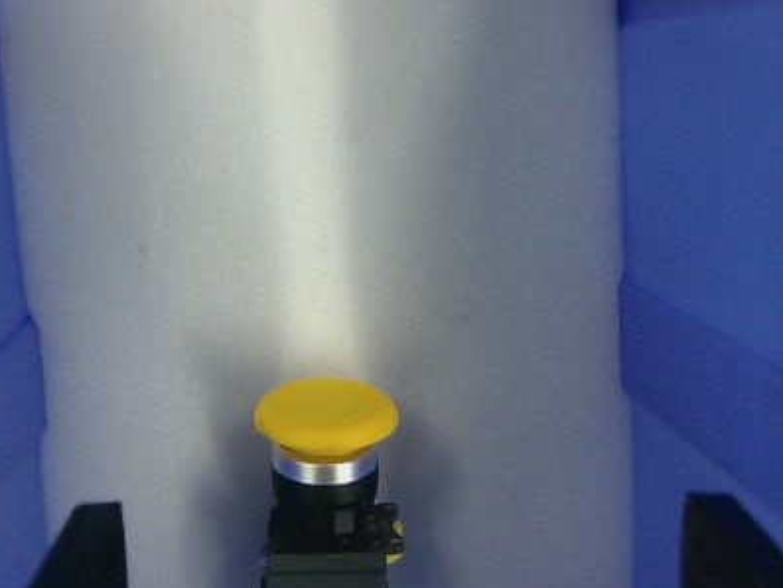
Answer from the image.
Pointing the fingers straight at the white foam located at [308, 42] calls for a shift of 19 mm left and 88 mm up.
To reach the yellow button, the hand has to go left.
